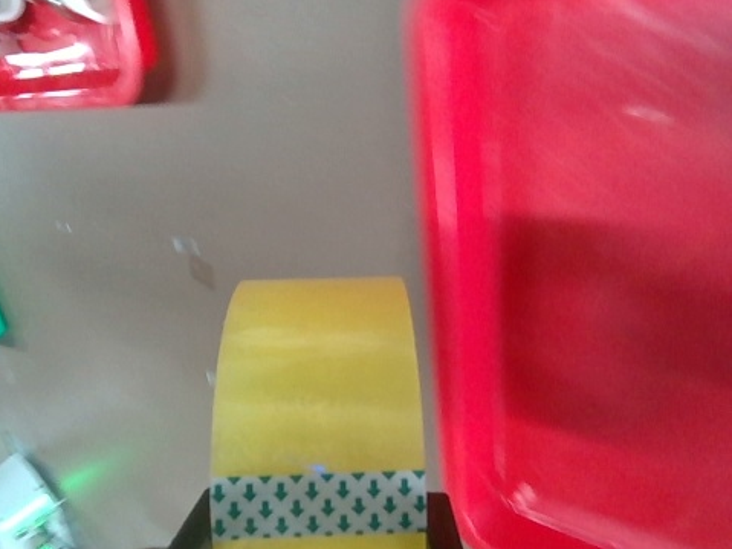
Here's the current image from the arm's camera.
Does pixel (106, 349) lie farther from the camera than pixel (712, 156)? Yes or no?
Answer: yes
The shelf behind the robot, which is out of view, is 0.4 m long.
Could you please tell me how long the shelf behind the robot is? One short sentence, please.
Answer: The shelf behind the robot is 0.4 m long.
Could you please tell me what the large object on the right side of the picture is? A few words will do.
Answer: A red plastic tray
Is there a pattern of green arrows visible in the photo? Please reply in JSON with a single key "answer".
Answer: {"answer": "yes"}
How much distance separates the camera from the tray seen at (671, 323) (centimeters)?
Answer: 25.8 cm
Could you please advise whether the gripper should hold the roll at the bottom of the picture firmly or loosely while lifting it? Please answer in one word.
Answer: Firmly
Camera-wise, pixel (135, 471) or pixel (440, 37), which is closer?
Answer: pixel (440, 37)
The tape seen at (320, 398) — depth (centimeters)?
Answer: 13.2 cm
